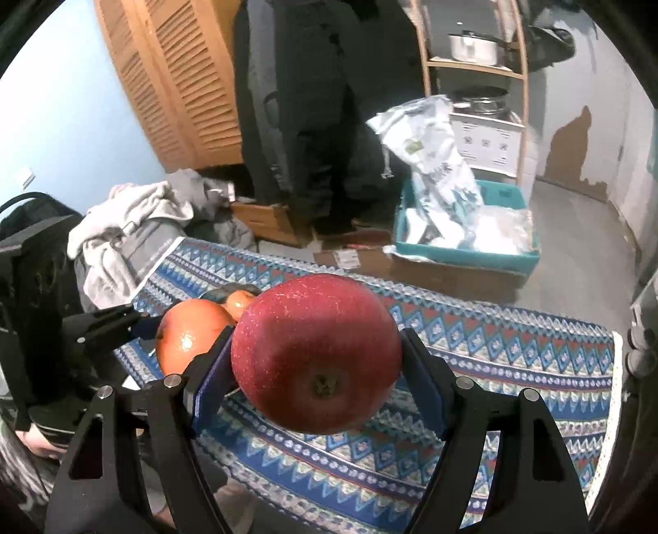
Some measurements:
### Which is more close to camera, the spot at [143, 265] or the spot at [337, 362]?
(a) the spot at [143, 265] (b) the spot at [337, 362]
(b) the spot at [337, 362]

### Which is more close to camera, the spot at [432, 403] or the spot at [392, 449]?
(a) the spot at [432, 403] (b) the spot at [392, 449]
(a) the spot at [432, 403]

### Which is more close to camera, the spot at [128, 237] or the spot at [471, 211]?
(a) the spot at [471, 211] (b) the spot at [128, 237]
(a) the spot at [471, 211]

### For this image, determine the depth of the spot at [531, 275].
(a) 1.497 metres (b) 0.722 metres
(b) 0.722 metres

